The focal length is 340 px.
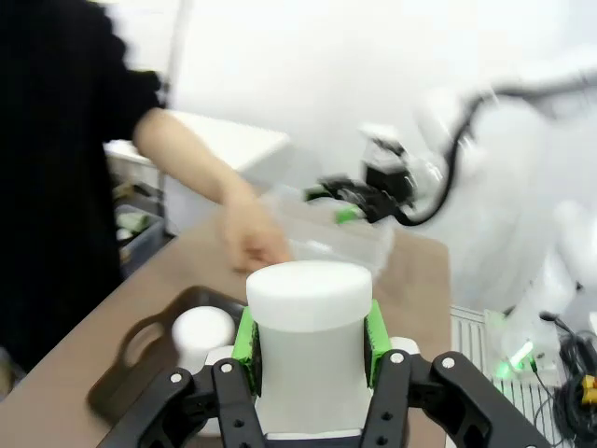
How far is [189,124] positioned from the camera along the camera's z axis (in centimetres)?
139.4

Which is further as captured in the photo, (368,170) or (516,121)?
(516,121)

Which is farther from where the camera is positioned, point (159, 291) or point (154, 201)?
point (154, 201)

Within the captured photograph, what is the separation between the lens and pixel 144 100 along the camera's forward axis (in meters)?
0.510

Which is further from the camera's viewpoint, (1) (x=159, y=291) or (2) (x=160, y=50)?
(2) (x=160, y=50)

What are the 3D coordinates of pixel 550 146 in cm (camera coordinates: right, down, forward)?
(111.9, -36.6, 117.8)

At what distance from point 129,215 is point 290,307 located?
2157mm

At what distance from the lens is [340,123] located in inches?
57.85

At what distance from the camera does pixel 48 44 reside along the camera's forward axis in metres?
0.323

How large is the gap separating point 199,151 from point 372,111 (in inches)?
42.88

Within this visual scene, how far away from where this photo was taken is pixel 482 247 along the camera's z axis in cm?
150.9

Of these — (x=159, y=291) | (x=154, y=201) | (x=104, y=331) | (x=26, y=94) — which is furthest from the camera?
(x=154, y=201)

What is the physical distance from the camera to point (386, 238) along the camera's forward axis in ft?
2.240

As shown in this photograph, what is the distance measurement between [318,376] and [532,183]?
1608 millimetres

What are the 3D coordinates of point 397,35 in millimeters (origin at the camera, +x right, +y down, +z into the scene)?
(408, -794, 1194)

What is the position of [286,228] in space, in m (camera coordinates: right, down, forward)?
(-0.027, -0.001, 0.807)

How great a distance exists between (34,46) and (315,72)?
4.149ft

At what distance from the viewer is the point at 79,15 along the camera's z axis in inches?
14.19

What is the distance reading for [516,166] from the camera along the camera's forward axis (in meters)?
1.291

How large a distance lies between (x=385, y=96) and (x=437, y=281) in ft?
3.039

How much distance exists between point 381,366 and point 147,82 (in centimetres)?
58.4

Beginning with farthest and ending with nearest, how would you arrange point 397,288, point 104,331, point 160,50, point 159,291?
point 160,50
point 397,288
point 159,291
point 104,331

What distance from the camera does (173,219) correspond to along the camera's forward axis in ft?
6.604
